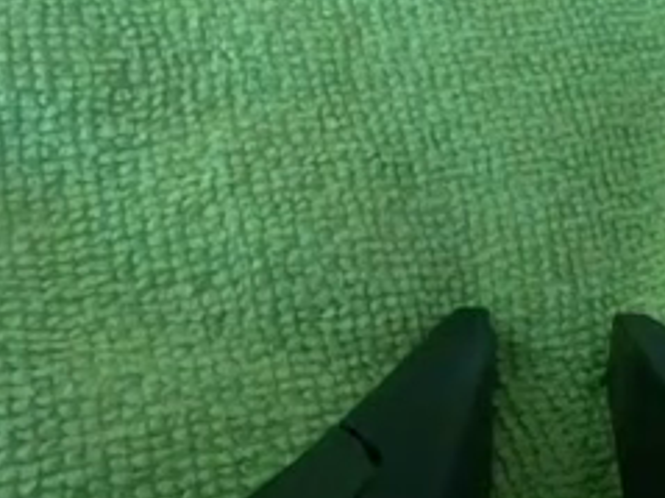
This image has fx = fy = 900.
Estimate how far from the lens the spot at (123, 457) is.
9.3 cm.
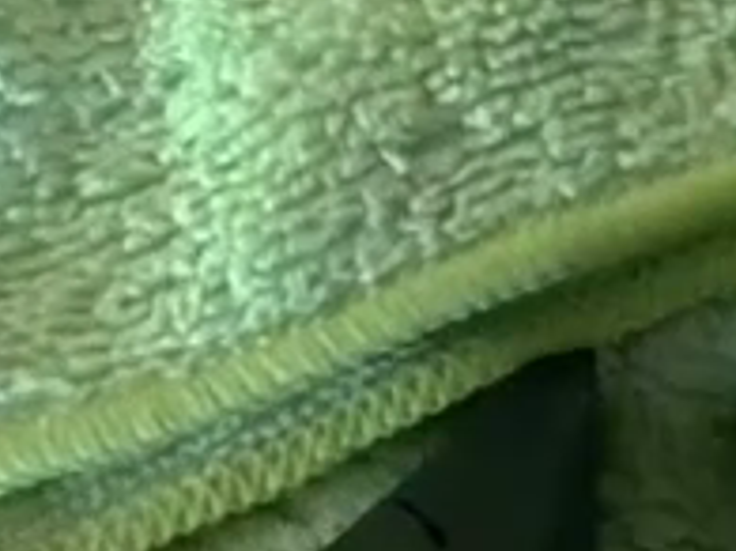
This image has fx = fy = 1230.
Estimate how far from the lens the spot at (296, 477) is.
10.7 cm.
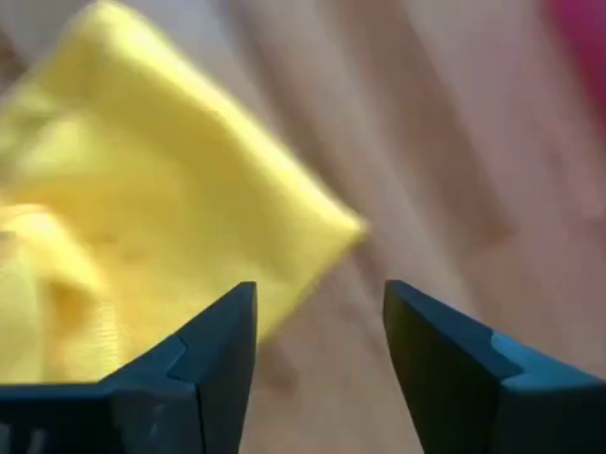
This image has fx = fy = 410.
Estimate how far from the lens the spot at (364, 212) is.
21.6 cm.
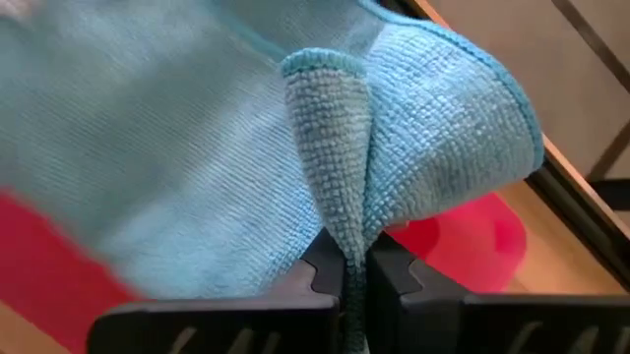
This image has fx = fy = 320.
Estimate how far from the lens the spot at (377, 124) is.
9.4 cm.
